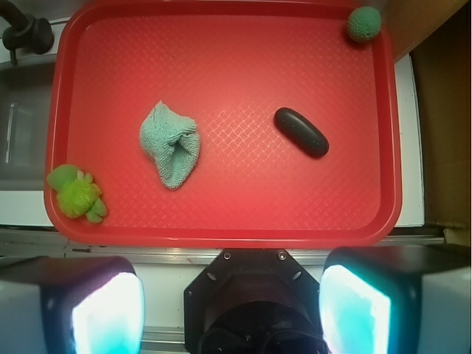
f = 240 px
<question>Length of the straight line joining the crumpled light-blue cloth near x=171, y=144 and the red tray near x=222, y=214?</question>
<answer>Around 10.0 centimetres</answer>
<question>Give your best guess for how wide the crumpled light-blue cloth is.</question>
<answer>Around 7.3 centimetres</answer>
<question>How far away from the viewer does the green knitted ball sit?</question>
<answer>Around 26.8 centimetres</answer>
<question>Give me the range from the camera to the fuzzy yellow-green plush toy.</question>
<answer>Around 27.1 centimetres</answer>
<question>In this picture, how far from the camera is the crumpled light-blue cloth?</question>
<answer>Around 26.6 centimetres</answer>
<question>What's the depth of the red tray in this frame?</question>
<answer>Around 29.0 centimetres</answer>
